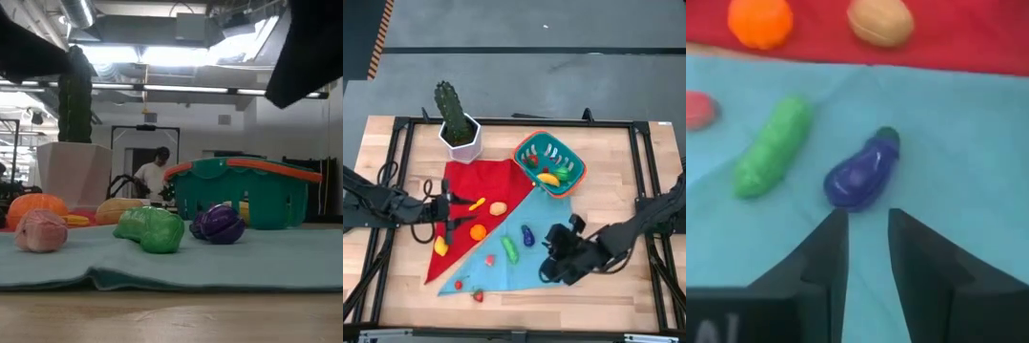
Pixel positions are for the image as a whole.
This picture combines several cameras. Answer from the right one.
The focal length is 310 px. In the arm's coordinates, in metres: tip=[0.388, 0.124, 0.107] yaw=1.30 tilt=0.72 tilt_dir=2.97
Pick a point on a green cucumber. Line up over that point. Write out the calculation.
Green cucumber: pixel (772, 146)
Where the gripper would land: (873, 253)
Offset right in the picture ≈ -0.070 m
Offset up in the picture ≈ 0.072 m
Picture right, in the arm's axes = (cos(yaw), sin(yaw)) = (cos(1.30), sin(1.30)) = (0.267, 0.964)
Picture up, in the arm's axes = (-sin(yaw), cos(yaw)) = (-0.964, 0.267)
Move = offset right × picture right + offset up × picture up = -0.070 × (0.267, 0.964) + 0.072 × (-0.964, 0.267) = (-0.088, -0.048) m
Goal = tip + move = (0.388, 0.124) + (-0.088, -0.048) = (0.300, 0.076) m
Length of the move = √((-0.088)² + (-0.048)²) = 0.100 m
Lined up already (within 0.02 m)? 0.100 ≥ 0.02, so no
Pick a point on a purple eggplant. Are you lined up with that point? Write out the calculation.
Purple eggplant: pixel (861, 172)
Where the gripper would land: (873, 253)
Offset right in the picture ≈ -0.006 m
Offset up in the picture ≈ 0.051 m
Picture right, in the arm's axes = (cos(yaw), sin(yaw)) = (cos(1.30), sin(1.30)) = (0.267, 0.964)
Picture up, in the arm's axes = (-sin(yaw), cos(yaw)) = (-0.964, 0.267)
Move = offset right × picture right + offset up × picture up = -0.006 × (0.267, 0.964) + 0.051 × (-0.964, 0.267) = (-0.051, 0.008) m
Goal = tip + move = (0.388, 0.124) + (-0.051, 0.008) = (0.337, 0.132) m
Length of the move = √((-0.051)² + 0.008²) = 0.052 m
Lined up (within 0.02 m)? 0.052 ≥ 0.02, so no
